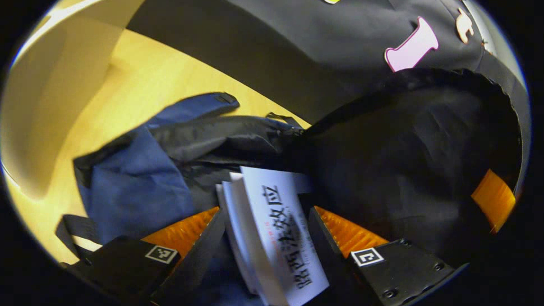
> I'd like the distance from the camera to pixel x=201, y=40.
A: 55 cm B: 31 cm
B
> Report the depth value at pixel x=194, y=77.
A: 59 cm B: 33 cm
B
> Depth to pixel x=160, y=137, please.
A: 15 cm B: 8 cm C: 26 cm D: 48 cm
A
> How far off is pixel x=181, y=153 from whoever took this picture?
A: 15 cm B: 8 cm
A
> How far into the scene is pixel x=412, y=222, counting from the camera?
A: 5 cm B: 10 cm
B
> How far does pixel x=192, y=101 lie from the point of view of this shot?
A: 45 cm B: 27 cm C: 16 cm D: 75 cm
B
